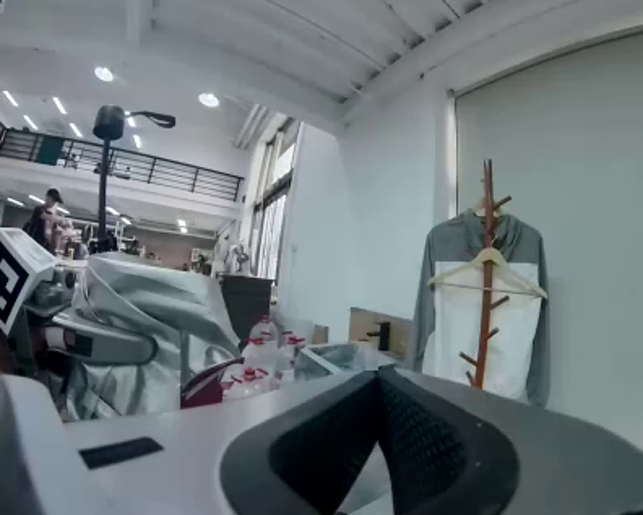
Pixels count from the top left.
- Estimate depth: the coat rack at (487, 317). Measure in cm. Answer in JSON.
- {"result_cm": 74.3}
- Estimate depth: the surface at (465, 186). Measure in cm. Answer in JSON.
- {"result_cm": 129.1}
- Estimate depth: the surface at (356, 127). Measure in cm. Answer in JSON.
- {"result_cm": 215.0}
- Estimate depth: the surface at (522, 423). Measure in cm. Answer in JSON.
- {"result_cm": 5.2}
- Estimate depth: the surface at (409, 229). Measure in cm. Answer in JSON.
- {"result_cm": 142.7}
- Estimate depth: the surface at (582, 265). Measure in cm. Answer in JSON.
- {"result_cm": 69.7}
